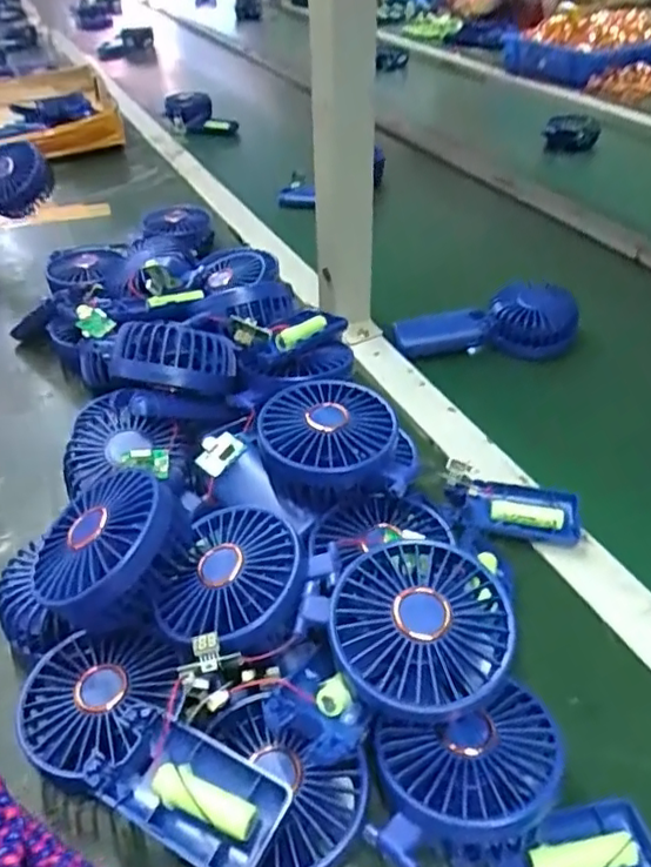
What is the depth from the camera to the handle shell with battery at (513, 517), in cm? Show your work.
Opposite edges: (448, 502), (579, 519)
True span parallel to the image plane: about 9.4 cm
Span in the image = sqrt((579 - 448)^2 + (519 - 502)^2) = 132 px
Focal length: about 670 px
Distance = focal length * true span / span in the image = 670 * 9.4 / 132 = 47.7 cm
